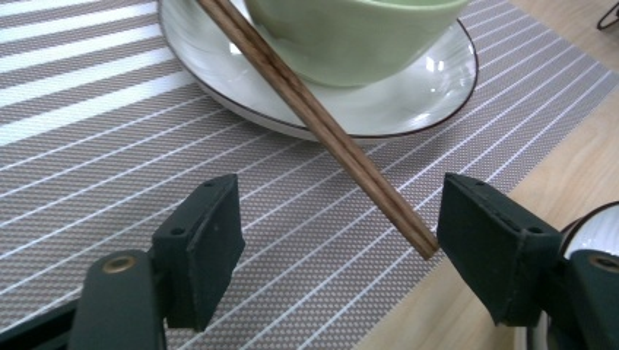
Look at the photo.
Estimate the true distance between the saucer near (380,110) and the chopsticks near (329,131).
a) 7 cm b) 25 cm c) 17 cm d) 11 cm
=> a) 7 cm
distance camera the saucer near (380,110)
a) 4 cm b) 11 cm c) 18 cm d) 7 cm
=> c) 18 cm
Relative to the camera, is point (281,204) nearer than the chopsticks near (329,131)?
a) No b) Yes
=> a) No
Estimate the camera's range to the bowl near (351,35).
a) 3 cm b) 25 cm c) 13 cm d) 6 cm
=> c) 13 cm
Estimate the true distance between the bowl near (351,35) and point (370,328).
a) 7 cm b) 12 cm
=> b) 12 cm
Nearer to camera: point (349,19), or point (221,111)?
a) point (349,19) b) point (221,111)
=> a) point (349,19)
